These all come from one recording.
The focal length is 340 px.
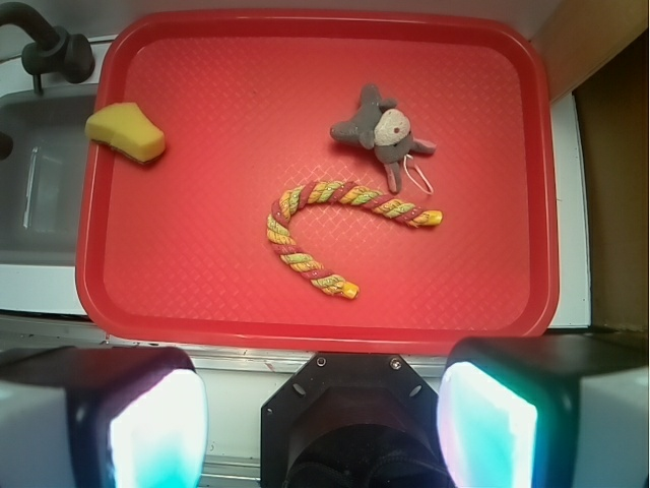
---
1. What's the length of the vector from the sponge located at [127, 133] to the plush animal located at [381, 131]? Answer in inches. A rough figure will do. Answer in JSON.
{"result_in": 9}
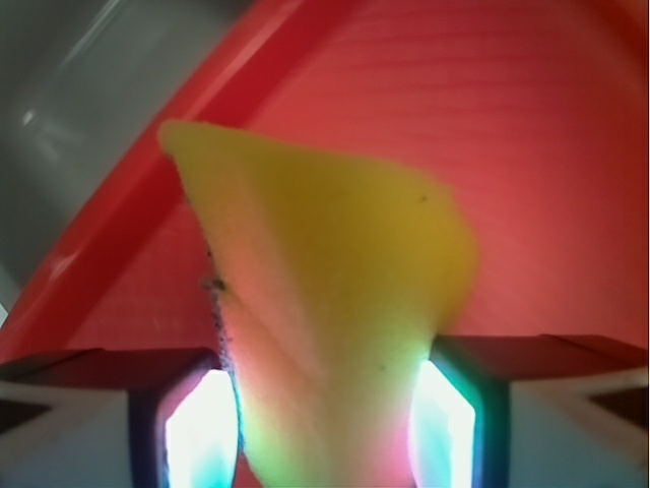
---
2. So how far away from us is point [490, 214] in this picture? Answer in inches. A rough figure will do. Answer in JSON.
{"result_in": 5}
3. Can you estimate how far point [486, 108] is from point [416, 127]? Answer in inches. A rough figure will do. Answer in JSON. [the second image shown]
{"result_in": 1}
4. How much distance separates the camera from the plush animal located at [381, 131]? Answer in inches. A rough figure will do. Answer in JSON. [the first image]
{"result_in": 12}
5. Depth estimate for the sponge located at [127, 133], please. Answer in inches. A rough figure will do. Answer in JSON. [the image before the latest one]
{"result_in": 12}
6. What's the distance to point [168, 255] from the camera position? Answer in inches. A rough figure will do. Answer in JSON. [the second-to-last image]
{"result_in": 13}
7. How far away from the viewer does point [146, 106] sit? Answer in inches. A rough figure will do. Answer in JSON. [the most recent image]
{"result_in": 6}
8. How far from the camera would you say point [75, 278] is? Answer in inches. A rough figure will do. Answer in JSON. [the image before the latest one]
{"result_in": 13}
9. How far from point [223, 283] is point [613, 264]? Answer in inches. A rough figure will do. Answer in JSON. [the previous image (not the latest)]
{"result_in": 15}
